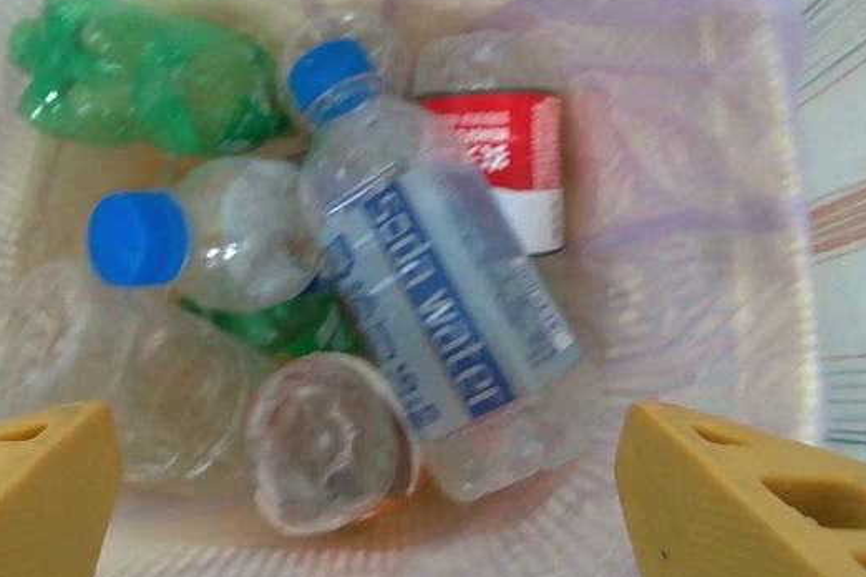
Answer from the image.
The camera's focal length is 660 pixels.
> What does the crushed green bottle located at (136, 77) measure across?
5.5 centimetres
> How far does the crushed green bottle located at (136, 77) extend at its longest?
11.4 centimetres
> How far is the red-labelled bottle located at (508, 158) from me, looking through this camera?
24.1 centimetres
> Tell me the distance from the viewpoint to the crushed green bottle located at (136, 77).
24.5 centimetres
